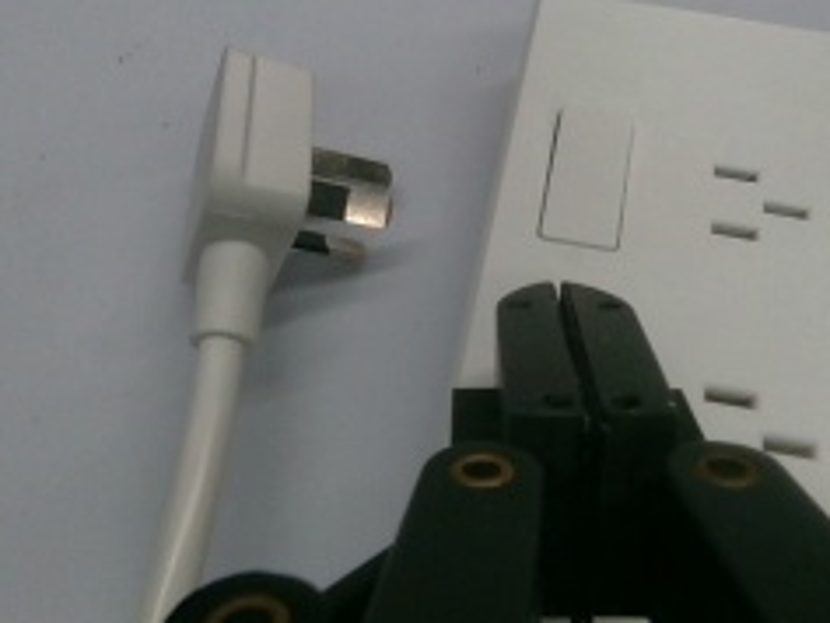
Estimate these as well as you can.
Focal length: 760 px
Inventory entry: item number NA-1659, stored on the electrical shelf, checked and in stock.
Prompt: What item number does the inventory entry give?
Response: The item number is NA-1659.

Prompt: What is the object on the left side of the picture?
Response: It is a white power plug with metal prongs and a white cable.

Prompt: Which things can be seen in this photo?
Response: A white plug with a cable, a white power strip and a black gripper are in view.

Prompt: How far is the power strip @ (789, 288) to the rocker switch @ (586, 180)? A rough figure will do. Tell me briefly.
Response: Close to 0.04 meters.

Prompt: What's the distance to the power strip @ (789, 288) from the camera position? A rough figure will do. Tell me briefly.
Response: The depth is 0.13 meters.

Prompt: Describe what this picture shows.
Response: A black gripper with closed jaws is in front of a pale surface holding a white power plug with its cable and a white power strip.

